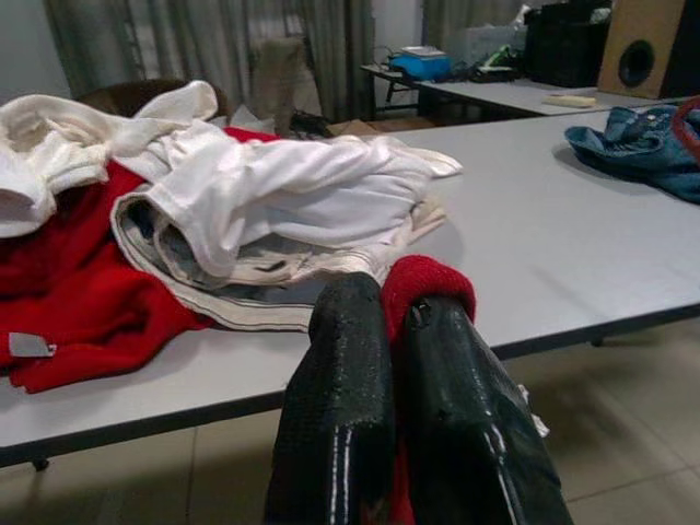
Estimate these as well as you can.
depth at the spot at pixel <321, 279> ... 35.2 cm
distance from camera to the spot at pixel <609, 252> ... 45.8 cm
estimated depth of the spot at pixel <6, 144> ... 34.1 cm
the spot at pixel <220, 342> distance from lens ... 33.5 cm
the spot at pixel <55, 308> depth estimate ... 30.5 cm
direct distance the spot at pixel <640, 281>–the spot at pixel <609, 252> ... 5.6 cm
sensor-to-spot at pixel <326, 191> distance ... 37.8 cm
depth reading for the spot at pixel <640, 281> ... 41.0 cm
